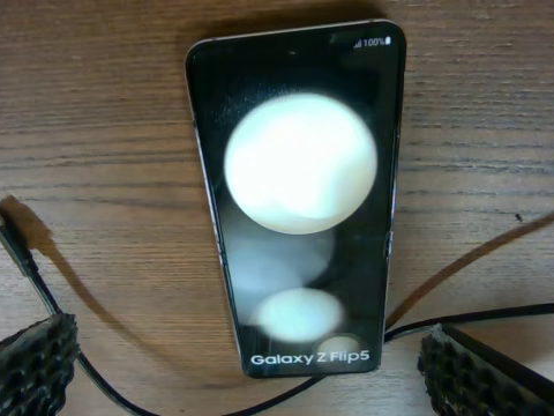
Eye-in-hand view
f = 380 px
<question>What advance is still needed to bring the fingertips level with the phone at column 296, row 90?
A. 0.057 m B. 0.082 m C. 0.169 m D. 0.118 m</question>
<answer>A</answer>
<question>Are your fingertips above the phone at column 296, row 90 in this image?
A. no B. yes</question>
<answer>A</answer>
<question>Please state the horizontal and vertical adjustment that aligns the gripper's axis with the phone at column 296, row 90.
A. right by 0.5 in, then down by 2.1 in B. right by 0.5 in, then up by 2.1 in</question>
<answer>B</answer>
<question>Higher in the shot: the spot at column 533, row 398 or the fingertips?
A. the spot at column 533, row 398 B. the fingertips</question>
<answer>B</answer>
